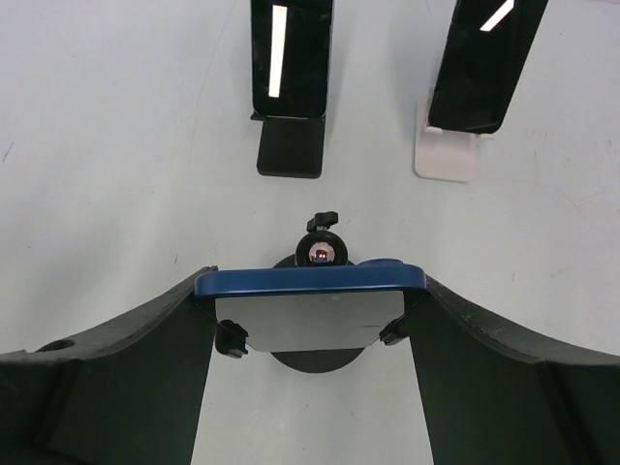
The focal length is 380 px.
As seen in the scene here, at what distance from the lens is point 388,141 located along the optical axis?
1.394 ft

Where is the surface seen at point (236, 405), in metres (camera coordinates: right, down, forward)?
(-0.068, 0.148, 0.330)

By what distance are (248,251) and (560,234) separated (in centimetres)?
32.0

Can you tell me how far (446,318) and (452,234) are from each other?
306 millimetres

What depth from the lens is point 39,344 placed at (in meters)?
0.34

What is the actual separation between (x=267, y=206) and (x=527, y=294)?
27.2 centimetres

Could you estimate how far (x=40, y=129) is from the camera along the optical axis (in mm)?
428

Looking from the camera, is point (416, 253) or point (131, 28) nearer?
point (416, 253)

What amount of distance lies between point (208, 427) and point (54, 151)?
339 millimetres

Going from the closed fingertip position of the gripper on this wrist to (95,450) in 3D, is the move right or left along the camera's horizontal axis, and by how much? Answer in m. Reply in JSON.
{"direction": "left", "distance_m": 0.040}

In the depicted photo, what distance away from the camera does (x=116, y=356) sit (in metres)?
0.07

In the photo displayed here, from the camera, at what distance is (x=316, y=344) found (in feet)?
0.66

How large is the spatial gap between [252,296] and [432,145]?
1.161 ft

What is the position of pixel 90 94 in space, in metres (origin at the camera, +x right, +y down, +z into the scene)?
(-0.266, -0.168, 0.445)

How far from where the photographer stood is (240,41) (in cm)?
47.6

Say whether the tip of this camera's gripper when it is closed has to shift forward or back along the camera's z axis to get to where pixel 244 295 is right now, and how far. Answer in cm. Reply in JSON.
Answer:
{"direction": "back", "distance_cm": 3.1}

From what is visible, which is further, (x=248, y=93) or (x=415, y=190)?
(x=248, y=93)

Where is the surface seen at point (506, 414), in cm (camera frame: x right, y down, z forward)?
(3.5, 3.3, 6.9)

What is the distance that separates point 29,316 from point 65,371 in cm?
38.0

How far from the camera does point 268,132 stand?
0.42 meters

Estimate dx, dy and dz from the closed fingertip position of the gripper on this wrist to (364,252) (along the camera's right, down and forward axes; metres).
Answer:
(0.051, 0.000, 0.230)

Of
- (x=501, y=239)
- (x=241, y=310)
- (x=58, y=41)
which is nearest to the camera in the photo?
(x=241, y=310)

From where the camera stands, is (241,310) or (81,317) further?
(81,317)

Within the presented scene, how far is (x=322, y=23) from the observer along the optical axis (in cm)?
32.1

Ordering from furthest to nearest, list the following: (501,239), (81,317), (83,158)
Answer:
(83,158) > (501,239) > (81,317)

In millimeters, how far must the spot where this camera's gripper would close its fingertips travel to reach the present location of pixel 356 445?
237

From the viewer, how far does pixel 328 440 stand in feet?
1.05
